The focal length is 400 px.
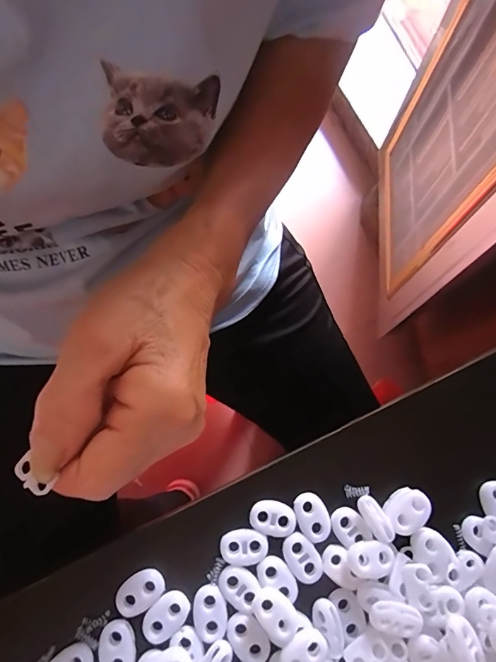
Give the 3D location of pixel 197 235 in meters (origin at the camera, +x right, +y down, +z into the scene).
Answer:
(-0.025, -0.048, 0.201)

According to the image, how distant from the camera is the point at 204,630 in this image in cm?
18.4

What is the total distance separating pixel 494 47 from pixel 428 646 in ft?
2.42

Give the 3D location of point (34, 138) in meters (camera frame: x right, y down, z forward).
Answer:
(-0.102, -0.091, 0.193)

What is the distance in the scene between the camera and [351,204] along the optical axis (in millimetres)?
1212

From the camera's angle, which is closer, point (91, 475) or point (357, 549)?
point (91, 475)

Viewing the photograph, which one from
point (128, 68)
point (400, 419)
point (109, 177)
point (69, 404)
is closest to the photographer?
point (69, 404)

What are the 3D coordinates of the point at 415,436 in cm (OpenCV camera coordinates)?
(17.1, 10.8, 41.5)

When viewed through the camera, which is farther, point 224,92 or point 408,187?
point 408,187

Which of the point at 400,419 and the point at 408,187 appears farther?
the point at 408,187

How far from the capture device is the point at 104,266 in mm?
269

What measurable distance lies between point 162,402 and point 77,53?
15.3 cm

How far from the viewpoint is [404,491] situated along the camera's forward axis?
0.20 meters

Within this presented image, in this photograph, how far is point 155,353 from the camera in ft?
0.54

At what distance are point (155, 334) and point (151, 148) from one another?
0.340ft

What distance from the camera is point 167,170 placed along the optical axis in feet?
0.73

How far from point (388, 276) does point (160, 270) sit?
769 millimetres

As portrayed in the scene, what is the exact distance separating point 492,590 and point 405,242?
72.0cm

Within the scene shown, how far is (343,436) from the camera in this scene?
475 mm

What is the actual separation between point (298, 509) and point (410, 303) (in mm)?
944

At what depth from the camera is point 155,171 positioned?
0.22m

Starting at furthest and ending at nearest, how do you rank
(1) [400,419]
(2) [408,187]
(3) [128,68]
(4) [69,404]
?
(2) [408,187]
(1) [400,419]
(3) [128,68]
(4) [69,404]

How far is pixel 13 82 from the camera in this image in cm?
17.7
